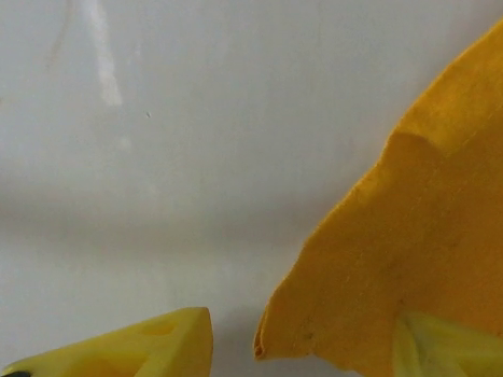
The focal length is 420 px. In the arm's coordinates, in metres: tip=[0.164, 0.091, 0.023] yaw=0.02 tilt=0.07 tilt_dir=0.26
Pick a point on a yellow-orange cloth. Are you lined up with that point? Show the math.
Yellow-orange cloth: pixel (494, 220)
Going straight down, the gripper lands at: (302, 313)
Gap right in the image ≈ 0.043 m
Gap up in the image ≈ 0.021 m
Image right, in the arm's axes = (cos(yaw), sin(yaw)) = (cos(0.02), sin(0.02)) = (1.000, 0.020)
Image up, in the arm's axes = (-sin(yaw), cos(yaw)) = (-0.020, 1.000)
Move = gap right × image right + gap up × image up = 0.043 × (1.000, 0.020) + 0.021 × (-0.020, 1.000) = (0.043, 0.022) m
New position = tip + move = (0.164, 0.091) + (0.043, 0.022) = (0.207, 0.113) m
Distance to move = √(0.043² + 0.022²) = 0.048 m
Lined up (within 0.02 m)? 0.048 ≥ 0.02, so no
